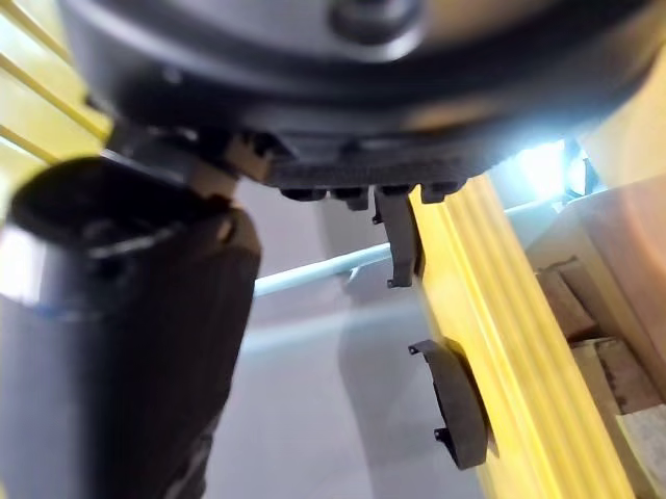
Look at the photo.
The spot at 330,72 — depth? Give it in meters. Round it. Number only.
0.04

Compared with the spot at 298,179, is the spot at 536,338 farther from the camera?
Yep.

What's the range from the camera to the spot at 555,381? Give it in meters. Round it. Number only.
0.19

Give me the range from the camera to the spot at 424,161. Give it in meters. Round it. Number only.
0.07

Which is closest to the camera between the spot at 500,214 and the spot at 31,241?
spot at 31,241

